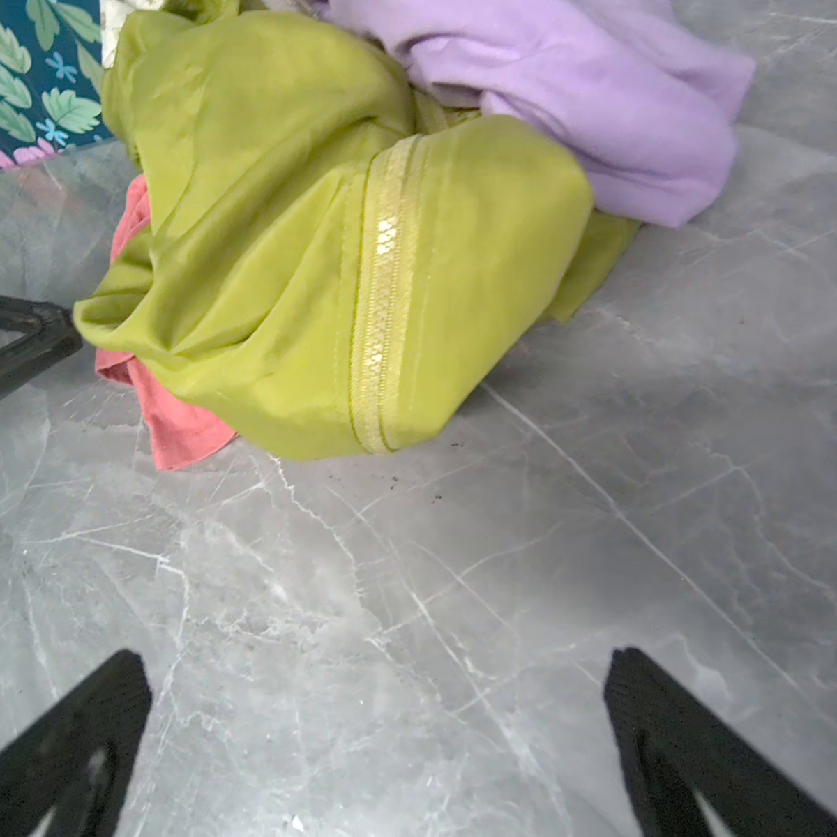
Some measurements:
Compute the left/right, up/down and forward/back components of the move to the lilac cloth at pixel x=601, y=71, in the hand frame. (in inches) Reply in plain English.
Answer:
Should be 3.6 inches to the right, 4.5 inches up and 6.0 inches forward.
How much does the wrist need to advance for the fingertips to be even with the pink cloth at pixel x=192, y=434? (in inches) Reply in plain English.
Answer:
Something like 7.9 inches.
How far left or right of the fingertips is the pink cloth at pixel x=192, y=434? (in inches) Reply in plain English.
Answer:
From here, 4.4 inches to the left.
